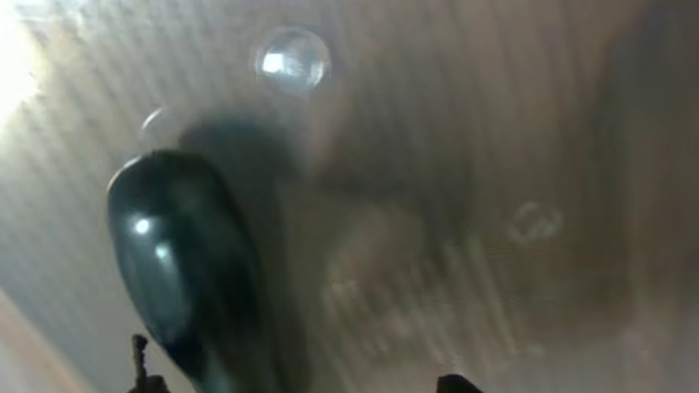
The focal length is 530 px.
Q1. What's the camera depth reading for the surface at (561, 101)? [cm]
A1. 9.3 cm.

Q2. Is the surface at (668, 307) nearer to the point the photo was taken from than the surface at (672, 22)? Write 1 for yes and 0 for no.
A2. 0

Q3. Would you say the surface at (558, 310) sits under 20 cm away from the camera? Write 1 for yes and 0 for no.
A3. 1

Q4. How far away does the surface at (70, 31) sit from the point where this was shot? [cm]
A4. The camera is 8.3 cm from the surface at (70, 31).

